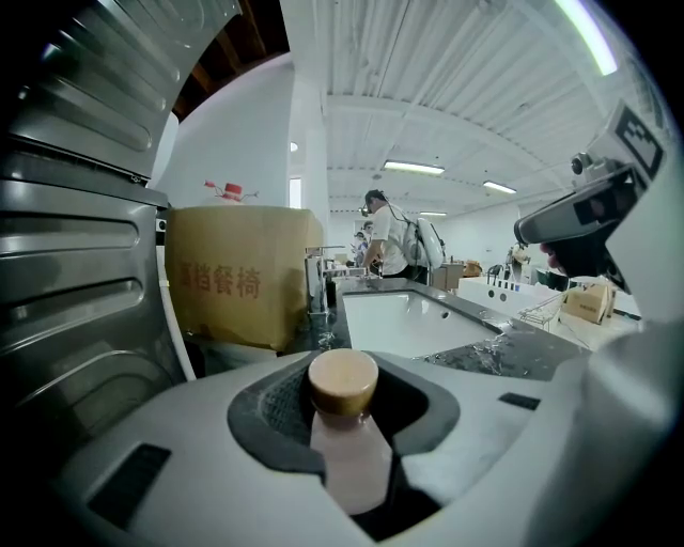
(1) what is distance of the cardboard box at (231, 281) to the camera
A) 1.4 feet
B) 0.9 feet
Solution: A
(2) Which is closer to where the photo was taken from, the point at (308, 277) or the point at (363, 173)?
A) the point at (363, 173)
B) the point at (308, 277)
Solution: B
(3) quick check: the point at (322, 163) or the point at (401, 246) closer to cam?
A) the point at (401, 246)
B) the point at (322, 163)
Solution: A
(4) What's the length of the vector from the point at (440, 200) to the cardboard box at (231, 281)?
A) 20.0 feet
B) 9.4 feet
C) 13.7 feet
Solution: A
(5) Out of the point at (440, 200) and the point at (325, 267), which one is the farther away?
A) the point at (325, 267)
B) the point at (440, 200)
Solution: B
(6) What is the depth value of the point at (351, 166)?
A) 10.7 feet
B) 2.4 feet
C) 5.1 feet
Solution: A
